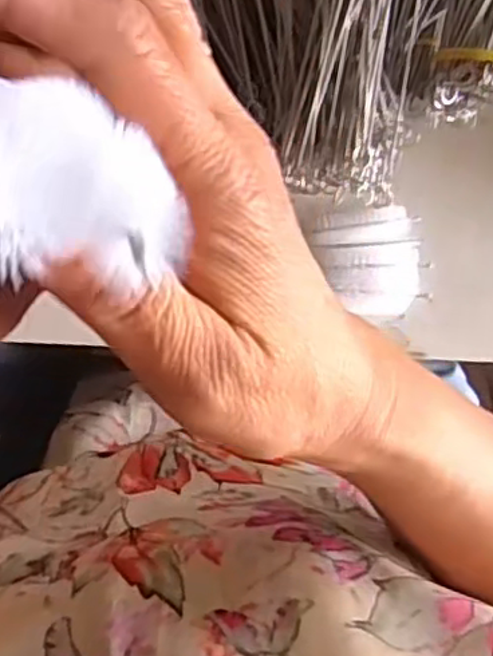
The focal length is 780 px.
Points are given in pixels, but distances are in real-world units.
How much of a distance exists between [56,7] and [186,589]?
18.1 centimetres

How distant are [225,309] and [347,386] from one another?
0.159 ft

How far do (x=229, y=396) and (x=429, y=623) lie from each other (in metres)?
0.128

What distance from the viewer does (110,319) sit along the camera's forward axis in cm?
14.4

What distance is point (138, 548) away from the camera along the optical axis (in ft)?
0.863

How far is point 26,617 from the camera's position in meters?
0.238

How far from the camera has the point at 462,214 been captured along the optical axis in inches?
17.29

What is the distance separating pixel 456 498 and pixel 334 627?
5.2 centimetres

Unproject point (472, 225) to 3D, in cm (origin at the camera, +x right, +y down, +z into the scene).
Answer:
(12.5, -5.8, 44.0)

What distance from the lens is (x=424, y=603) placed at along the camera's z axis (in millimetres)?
253

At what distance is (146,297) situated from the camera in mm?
144

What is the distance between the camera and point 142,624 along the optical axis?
9.38 inches

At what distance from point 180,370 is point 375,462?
78mm

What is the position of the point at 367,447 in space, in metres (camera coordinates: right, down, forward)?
(0.031, 0.031, 0.206)

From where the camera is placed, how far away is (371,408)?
8.02 inches

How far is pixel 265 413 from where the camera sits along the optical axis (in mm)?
174

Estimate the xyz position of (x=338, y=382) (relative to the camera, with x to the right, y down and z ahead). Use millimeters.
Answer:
(22, 13, 191)
